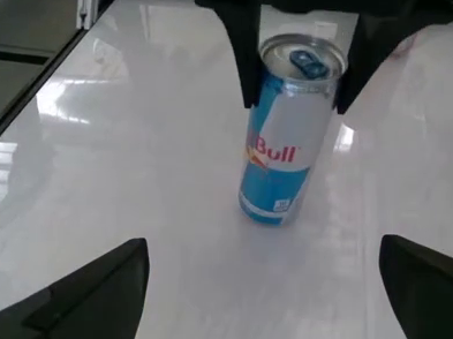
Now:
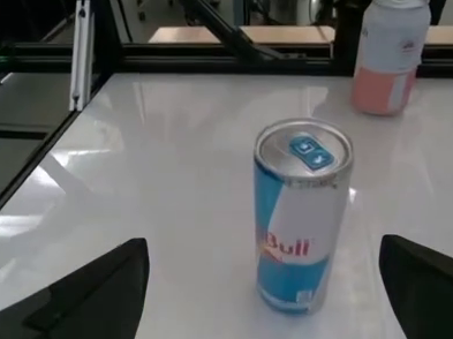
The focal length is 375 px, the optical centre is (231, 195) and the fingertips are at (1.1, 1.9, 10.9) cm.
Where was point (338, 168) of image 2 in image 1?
[331, 78]
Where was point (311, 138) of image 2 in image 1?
[310, 53]
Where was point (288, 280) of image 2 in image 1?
[269, 187]
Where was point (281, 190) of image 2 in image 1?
[277, 97]
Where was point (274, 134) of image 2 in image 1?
[277, 45]
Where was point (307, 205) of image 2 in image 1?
[299, 112]
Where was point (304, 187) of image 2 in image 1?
[299, 93]
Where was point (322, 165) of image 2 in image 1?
[317, 75]
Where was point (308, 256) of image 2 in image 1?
[292, 163]
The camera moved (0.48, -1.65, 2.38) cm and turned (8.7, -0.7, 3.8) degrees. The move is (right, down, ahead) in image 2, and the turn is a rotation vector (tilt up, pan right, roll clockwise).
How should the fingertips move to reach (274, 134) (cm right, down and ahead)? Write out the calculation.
In image 1: (277, 45)
Lens distortion: too large to triangulate
Depth by eye: about 20.8 cm
Right of the camera = (x - centre x) * depth / focal length = (274 - 231) * 20.8 / 375 = 2.4 cm
Down from the camera = (y - centre y) * depth / focal length = (134 - 195) * 20.8 / 375 = -3.4 cm
From the fingertips = (right, down, depth) - fingertips = (2.4, -3.4, 20.8) - (1.1, 1.9, 10.9) = (1.3, -5.3, 9.9) cm
Between the fingers? no
